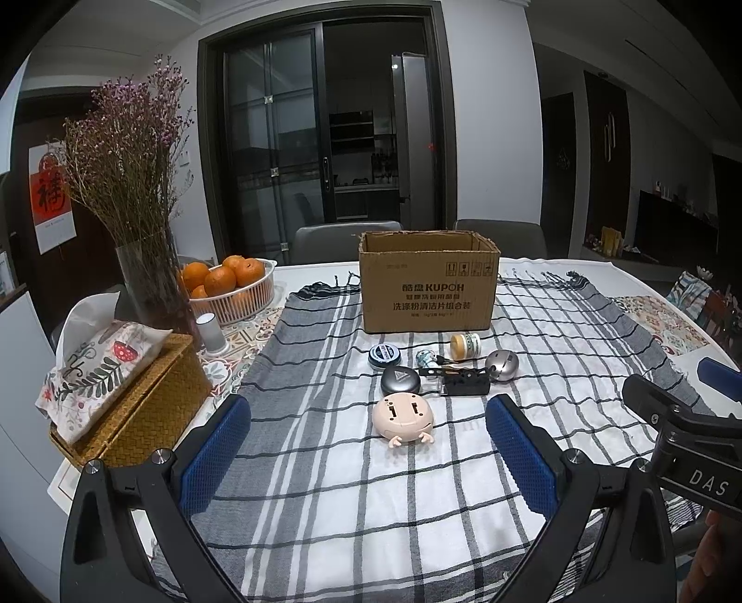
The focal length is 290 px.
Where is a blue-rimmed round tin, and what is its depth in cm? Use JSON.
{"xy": [384, 356], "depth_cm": 41.9}
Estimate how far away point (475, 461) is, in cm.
26.7
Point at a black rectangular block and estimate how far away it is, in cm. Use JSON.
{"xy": [466, 384], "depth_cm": 35.2}
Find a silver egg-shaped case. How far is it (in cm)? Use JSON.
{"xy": [502, 364], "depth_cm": 36.5}
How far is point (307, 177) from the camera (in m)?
1.567
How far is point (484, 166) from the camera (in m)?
1.399
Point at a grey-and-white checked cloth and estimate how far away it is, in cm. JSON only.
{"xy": [324, 501], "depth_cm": 24.0}
